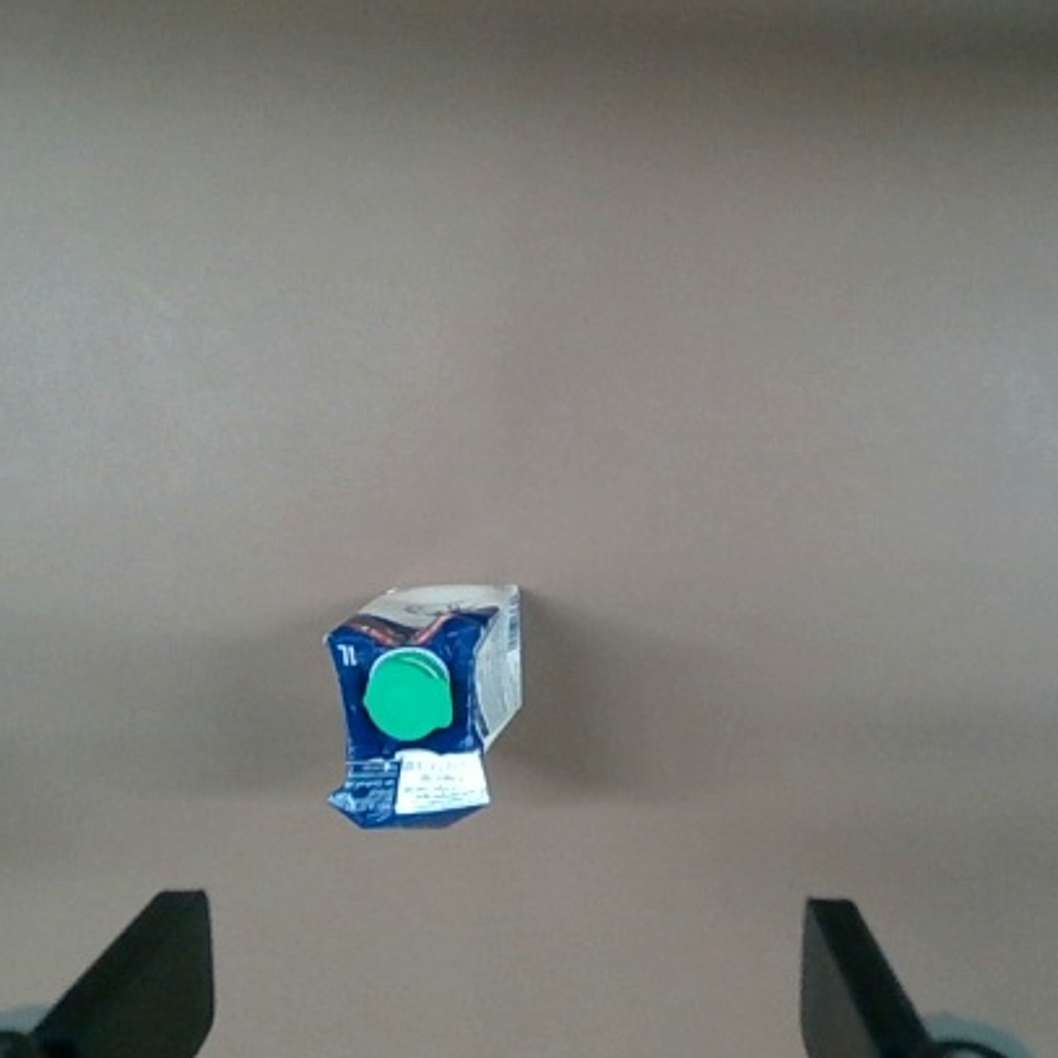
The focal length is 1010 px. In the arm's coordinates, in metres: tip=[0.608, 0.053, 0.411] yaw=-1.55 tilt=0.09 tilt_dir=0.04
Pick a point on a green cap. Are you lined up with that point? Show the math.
Green cap: at (406, 697)
Where the gripper would land: (559, 643)
Error right in the image ≈ -0.053 m
Error up in the image ≈ 0.002 m
Image right, in the arm's axes = (cos(yaw), sin(yaw)) = (cos(-1.55), sin(-1.55)) = (0.021, -1.000)
Image up, in the arm's axes = (-sin(yaw), cos(yaw)) = (1.000, 0.021)
Move = error right * image right + error up * image up = -0.053 * (0.021, -1.000) + 0.002 * (1.000, 0.021) = (0.001, 0.053) m
Target = tip + move = (0.608, 0.053) + (0.001, 0.053) = (0.609, 0.106) m
Distance to move = sqrt(0.001^2 + 0.053^2) = 0.053 m
Lined up (within 0.02 m)? 0.053 >= 0.02, so no
